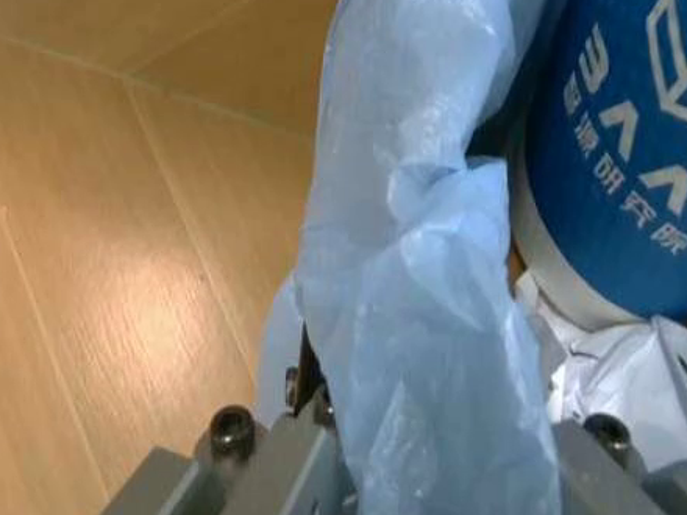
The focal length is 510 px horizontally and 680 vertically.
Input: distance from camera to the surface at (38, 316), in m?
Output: Roughly 0.454 m.
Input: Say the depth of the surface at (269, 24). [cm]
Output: It's roughly 53.3 cm from the lens.
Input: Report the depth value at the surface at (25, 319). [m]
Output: I'd estimate 0.452 m.
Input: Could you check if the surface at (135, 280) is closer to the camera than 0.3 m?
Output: No.
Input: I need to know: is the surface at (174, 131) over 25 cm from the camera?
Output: Yes.
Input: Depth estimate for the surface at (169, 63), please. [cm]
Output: I'd estimate 51.4 cm.
